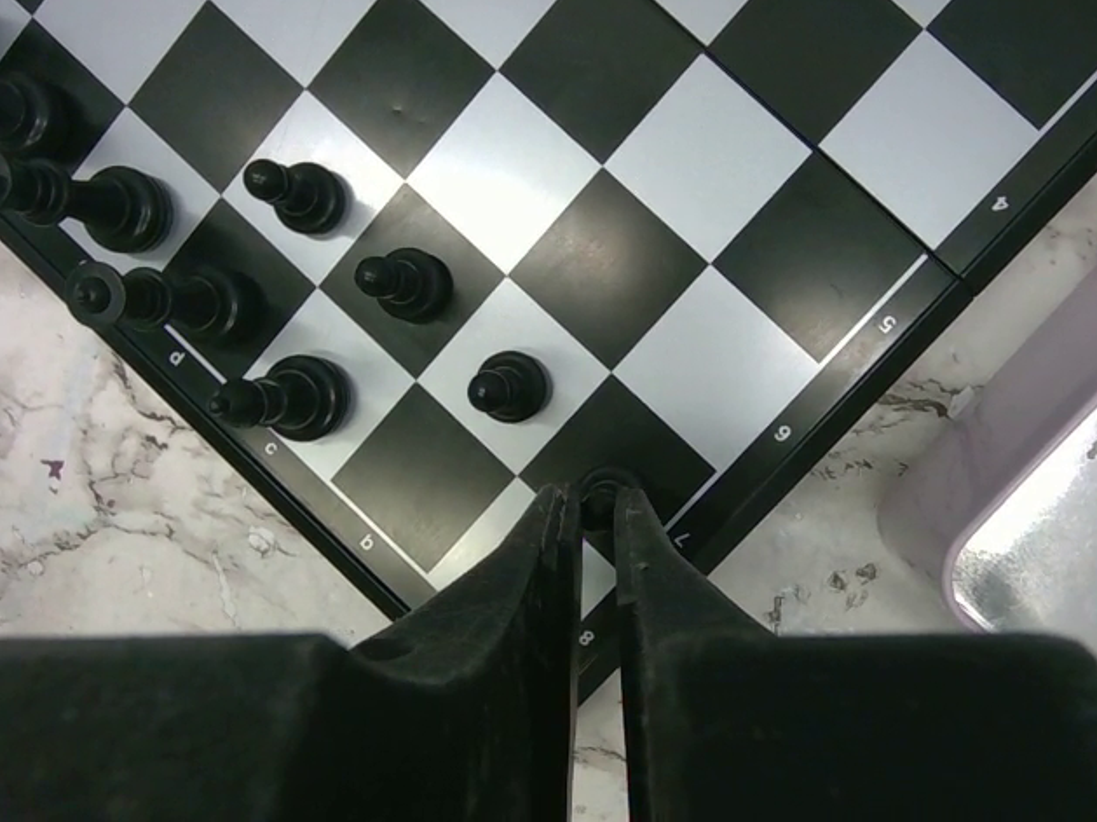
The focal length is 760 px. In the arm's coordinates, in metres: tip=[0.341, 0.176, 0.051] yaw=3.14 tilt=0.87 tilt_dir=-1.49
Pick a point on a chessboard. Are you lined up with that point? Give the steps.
Chessboard: at (721, 177)
Where the gripper would land if lowered vertically: (610, 492)
Gap right in the picture ≈ 0.025 m
Gap up in the picture ≈ 0.068 m
Picture right, in the arm's axes = (cos(yaw), sin(yaw)) = (cos(3.14), sin(3.14)) = (-1.000, 0.002)
Picture up, in the arm's axes = (-sin(yaw), cos(yaw)) = (-0.002, -1.000)
Move = gap right × picture right + gap up × picture up = 0.025 × (-1.000, 0.002) + 0.068 × (-0.002, -1.000) = (-0.025, -0.068) m
Goal = tip + move = (0.341, 0.176) + (-0.025, -0.068) = (0.316, 0.108) m
Length of the move = √((-0.025)² + (-0.068)²) = 0.072 m
Lined up (within 0.02 m)? 0.072 ≥ 0.02, so no
